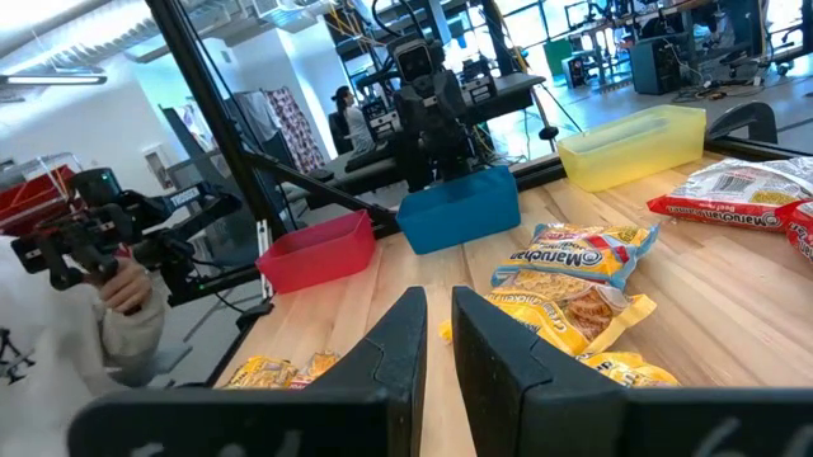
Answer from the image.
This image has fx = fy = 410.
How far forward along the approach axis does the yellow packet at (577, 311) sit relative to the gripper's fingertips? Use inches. 7.2 in forward.
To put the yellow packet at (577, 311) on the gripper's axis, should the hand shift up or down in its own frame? Move down.
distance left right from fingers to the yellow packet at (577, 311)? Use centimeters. 12.4 cm right, approximately.
